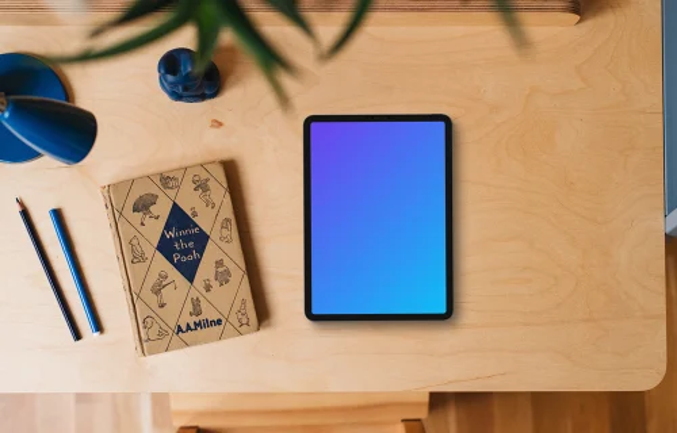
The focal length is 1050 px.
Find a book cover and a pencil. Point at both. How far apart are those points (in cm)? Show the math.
Book cover: at (180, 259), depth ≈ 125.5 cm
Pencil: at (48, 271), depth ≈ 126.9 cm
Gap in the image plane ≈ 16.2 cm
Depth gap = 126.9 - 125.5 = 1.4 cm
Total distance = √(gap in the image plane² + depth gap²) = √(16.2² + 1.4²) = 16.3 cm
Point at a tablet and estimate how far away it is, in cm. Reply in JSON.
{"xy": [377, 218], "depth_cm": 127.0}
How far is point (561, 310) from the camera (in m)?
1.267
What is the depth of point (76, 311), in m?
1.272
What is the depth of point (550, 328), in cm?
126.7
